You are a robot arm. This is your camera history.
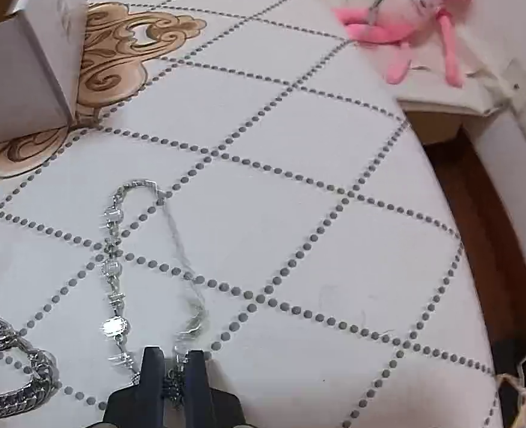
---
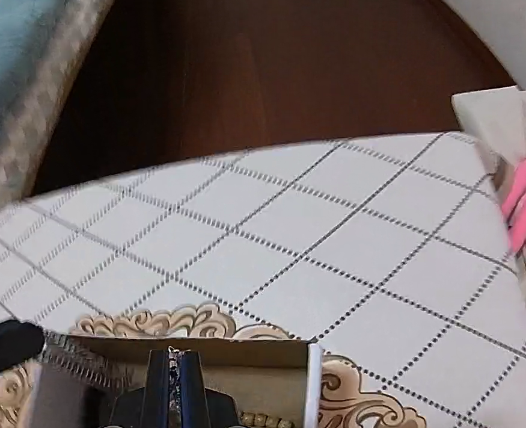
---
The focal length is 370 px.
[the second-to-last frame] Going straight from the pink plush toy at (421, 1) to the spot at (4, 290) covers 76.3 cm.
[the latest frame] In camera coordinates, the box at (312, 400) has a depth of 16.2 cm.
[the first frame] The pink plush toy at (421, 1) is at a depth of 58.0 cm.
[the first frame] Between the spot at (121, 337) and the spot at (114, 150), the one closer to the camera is the spot at (121, 337).
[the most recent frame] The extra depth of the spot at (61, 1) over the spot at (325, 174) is 37.1 cm.
